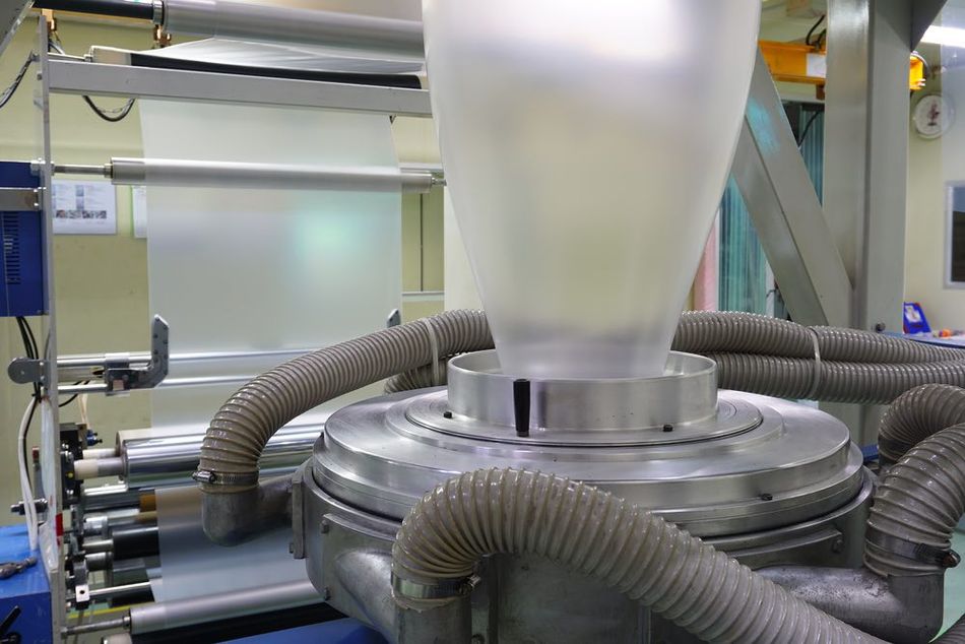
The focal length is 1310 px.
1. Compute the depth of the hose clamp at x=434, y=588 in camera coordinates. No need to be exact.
About 1.5 meters
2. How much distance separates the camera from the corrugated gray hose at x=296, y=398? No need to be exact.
About 1.9 meters
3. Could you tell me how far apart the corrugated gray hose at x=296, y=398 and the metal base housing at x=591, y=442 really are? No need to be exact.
About 0.5 meters
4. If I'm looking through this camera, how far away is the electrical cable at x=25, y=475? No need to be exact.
About 2.5 meters
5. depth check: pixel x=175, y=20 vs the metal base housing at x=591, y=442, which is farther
Pixel x=175, y=20
